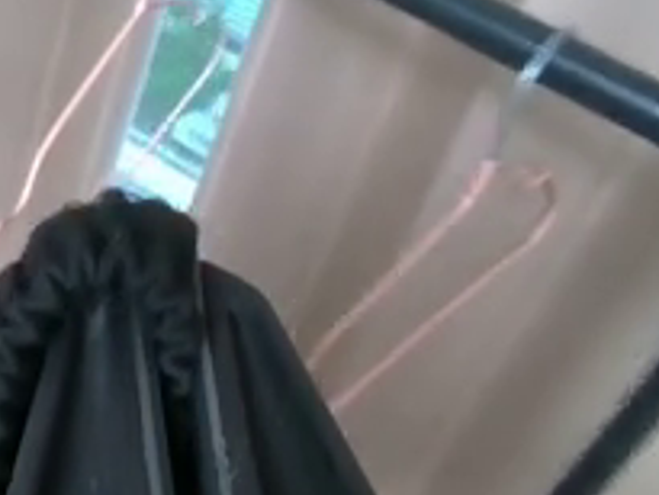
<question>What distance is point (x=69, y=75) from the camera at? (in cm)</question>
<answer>89.9 cm</answer>
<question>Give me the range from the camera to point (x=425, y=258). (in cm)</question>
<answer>76.3 cm</answer>
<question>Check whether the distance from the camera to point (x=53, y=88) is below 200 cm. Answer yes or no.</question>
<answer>yes</answer>
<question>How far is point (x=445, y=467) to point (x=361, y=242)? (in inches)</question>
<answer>8.1 in</answer>
